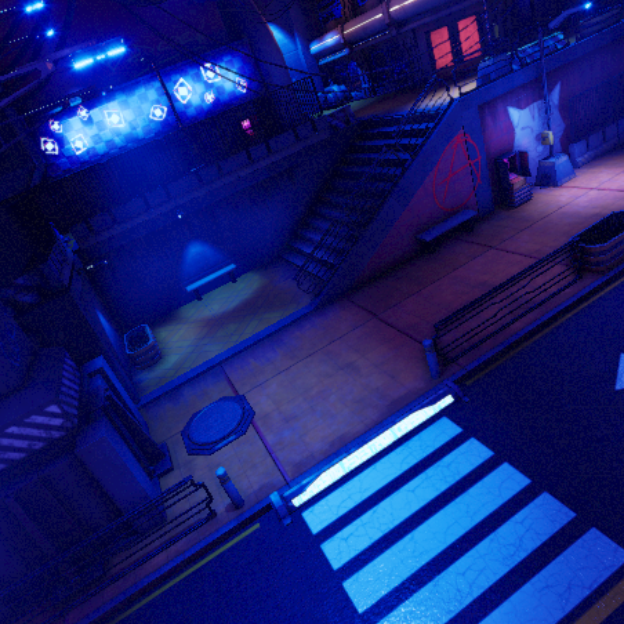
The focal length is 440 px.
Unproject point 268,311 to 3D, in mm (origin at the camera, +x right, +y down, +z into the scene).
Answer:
(-1716, -65, 16912)

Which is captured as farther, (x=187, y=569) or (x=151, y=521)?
(x=151, y=521)

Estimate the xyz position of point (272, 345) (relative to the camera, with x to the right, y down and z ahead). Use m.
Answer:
(-1.36, 1.10, 14.85)

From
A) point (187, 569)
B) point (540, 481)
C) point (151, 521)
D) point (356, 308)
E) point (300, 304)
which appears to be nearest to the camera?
point (540, 481)

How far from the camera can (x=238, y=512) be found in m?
9.52

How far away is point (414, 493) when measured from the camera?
8.85 meters

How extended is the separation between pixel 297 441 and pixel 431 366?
145 inches

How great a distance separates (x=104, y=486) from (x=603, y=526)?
8.98 metres

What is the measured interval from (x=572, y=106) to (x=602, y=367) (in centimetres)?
1300

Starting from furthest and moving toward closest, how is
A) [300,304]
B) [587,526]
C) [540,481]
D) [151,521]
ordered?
1. [300,304]
2. [151,521]
3. [540,481]
4. [587,526]

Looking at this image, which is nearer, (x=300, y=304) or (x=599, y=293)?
(x=599, y=293)

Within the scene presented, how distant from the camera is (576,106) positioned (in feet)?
59.5

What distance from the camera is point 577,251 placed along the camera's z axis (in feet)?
41.3

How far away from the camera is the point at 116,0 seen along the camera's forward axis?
6612mm

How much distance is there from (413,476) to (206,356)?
8.72 meters

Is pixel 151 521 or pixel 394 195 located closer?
pixel 151 521

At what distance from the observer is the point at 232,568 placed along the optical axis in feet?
28.6

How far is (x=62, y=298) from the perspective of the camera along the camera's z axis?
12.2 meters

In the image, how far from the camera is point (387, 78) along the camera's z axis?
2775 centimetres

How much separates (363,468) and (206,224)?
44.7ft

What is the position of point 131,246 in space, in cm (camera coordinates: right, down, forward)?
(-778, -285, 1846)

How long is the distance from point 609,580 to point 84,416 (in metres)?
9.76

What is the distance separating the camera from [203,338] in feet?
54.9
